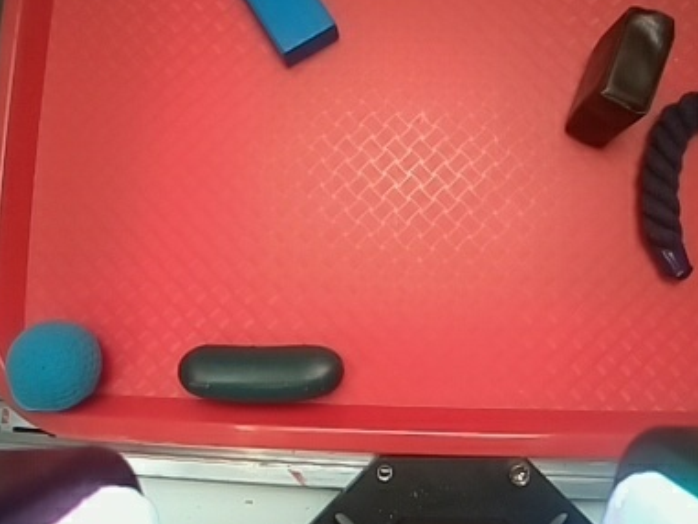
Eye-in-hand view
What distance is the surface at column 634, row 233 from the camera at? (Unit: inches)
11.6 inches, roughly.
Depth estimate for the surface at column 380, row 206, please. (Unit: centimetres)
Approximately 29.7 centimetres.
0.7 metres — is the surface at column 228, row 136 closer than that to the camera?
yes
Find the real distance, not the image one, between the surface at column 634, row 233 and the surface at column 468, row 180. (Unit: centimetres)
Around 8.7 centimetres.
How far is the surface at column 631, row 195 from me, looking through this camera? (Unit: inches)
It's 11.6 inches away.
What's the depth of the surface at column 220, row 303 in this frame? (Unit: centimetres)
The depth is 29.3 centimetres.
